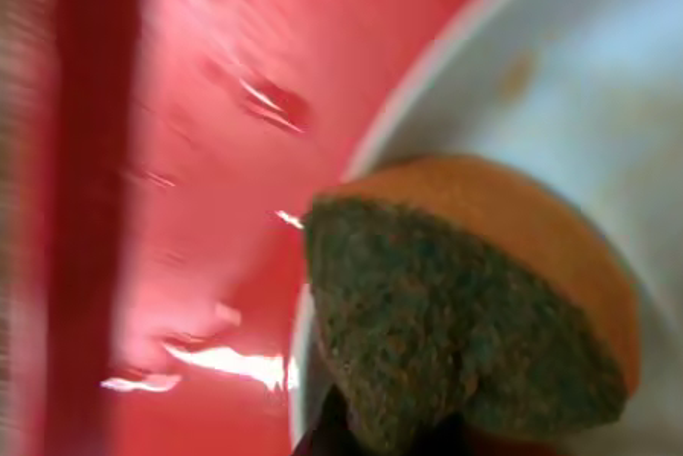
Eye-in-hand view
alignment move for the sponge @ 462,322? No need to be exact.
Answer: You'd go 0 inches right and 1 inch up.
